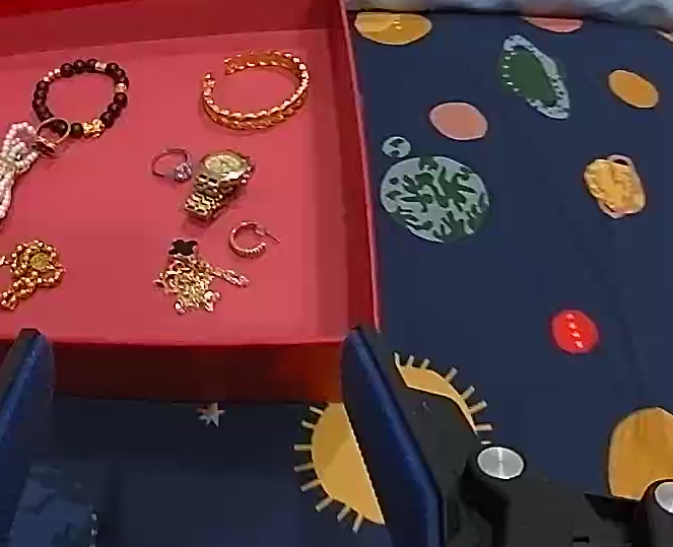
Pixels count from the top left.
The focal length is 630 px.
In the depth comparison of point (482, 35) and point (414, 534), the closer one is point (414, 534).
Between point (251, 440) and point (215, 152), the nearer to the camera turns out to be point (251, 440).
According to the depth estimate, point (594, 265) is 0.270m from the camera.
